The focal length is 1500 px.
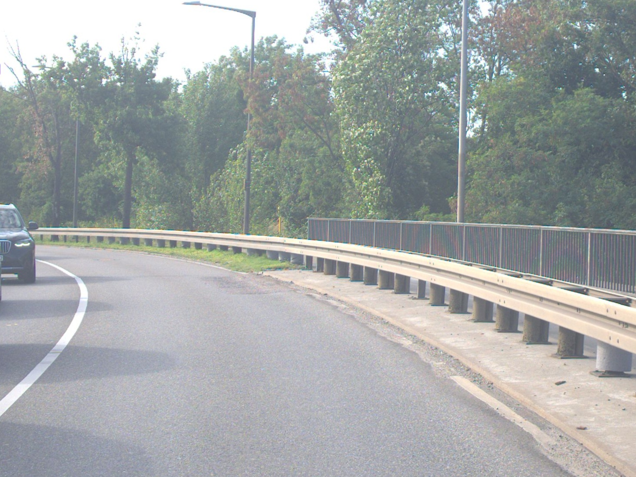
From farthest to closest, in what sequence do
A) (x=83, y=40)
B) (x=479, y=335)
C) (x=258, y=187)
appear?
(x=258, y=187) > (x=83, y=40) > (x=479, y=335)

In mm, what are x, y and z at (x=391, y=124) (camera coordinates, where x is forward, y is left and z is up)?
(37841, -1870, 2857)

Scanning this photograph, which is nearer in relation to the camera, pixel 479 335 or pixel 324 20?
pixel 479 335

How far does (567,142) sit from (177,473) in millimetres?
27232

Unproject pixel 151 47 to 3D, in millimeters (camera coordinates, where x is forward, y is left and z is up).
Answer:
(58642, 6491, 7422)

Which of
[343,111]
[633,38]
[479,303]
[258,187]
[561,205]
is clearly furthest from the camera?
[258,187]

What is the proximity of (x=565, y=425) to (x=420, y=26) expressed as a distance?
2894 centimetres

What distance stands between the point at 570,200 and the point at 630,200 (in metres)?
1.23

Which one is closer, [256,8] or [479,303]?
[479,303]

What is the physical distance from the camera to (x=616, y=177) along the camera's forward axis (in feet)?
118

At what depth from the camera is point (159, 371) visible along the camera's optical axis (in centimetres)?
1368

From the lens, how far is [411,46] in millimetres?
38622

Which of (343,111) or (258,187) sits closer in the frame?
(343,111)

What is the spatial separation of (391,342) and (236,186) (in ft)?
169

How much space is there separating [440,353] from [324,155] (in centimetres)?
3189

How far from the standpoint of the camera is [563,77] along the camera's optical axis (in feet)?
110

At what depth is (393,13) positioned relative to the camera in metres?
39.9

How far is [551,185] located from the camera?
102 feet

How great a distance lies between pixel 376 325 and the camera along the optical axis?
17.6 m

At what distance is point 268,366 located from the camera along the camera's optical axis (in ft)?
45.0

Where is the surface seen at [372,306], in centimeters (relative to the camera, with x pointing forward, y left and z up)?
(2066, -75, -92)

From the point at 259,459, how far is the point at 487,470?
134cm

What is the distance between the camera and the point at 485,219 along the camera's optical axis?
33.6 meters
